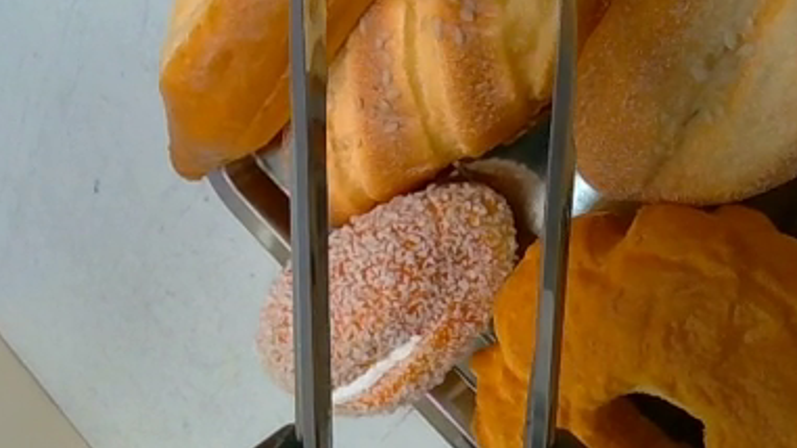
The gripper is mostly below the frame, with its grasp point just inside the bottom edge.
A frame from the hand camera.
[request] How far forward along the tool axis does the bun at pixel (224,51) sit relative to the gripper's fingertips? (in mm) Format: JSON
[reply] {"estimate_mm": 135}
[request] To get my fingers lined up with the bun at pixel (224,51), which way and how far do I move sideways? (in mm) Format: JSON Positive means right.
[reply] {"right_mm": -63}
